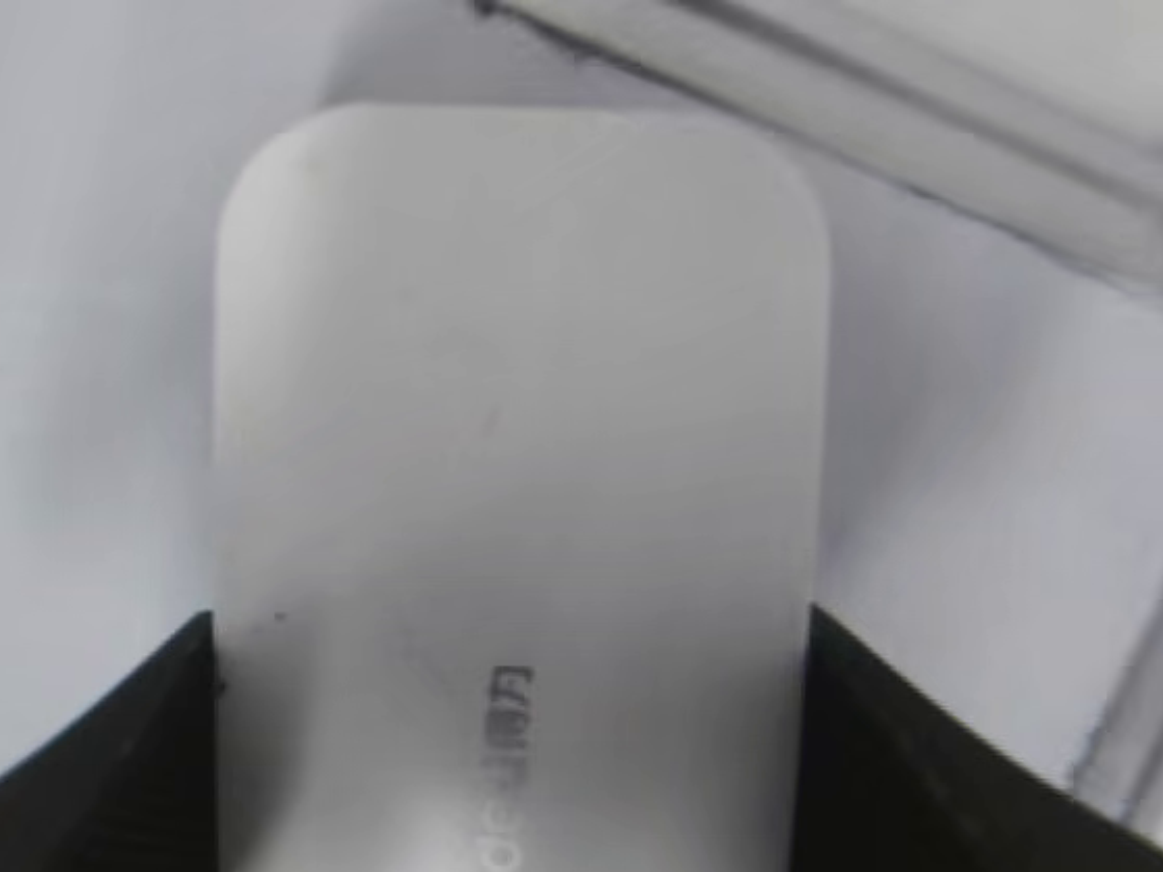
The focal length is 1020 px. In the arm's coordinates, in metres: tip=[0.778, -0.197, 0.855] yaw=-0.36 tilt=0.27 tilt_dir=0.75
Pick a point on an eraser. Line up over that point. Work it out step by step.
Eraser: at (519, 523)
Going straight down, the gripper lands at: (502, 675)
Error right in the picture ≈ 0.000 m
Error up in the picture ≈ 0.022 m
Picture right, in the arm's axes = (cos(yaw), sin(yaw)) = (cos(-0.36), sin(-0.36)) = (0.936, -0.352)
Picture up, in the arm's axes = (-sin(yaw), cos(yaw)) = (0.352, 0.936)
Move = error right × picture right + error up × picture up = 0.000 × (0.936, -0.352) + 0.022 × (0.352, 0.936) = (0.008, 0.021) m
New position = tip + move = (0.778, -0.197) + (0.008, 0.021) = (0.786, -0.176) m
Length of the move = √(0.008² + 0.021²) = 0.022 m
Lined up before moving (within 0.02 m)? 0.022 ≥ 0.02, so no
